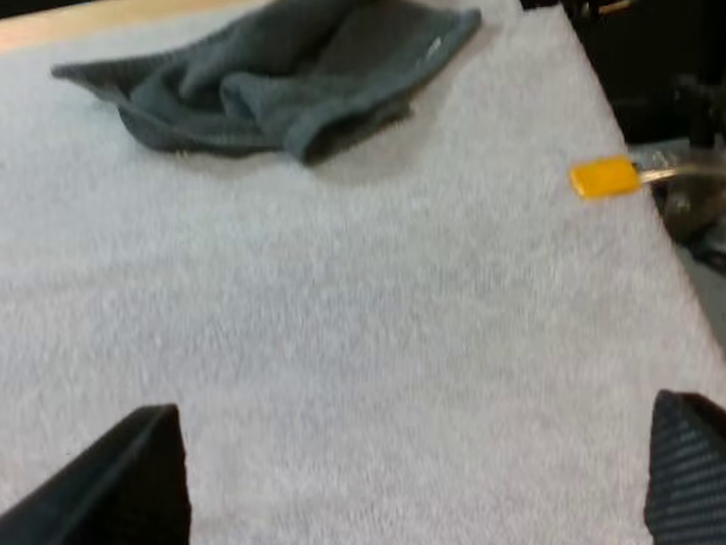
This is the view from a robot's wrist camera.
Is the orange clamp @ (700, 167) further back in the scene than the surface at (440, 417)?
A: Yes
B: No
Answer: A
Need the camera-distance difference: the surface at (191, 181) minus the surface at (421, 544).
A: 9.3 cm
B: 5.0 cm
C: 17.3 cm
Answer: C
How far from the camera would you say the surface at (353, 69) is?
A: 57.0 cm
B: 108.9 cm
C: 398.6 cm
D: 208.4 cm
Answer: A
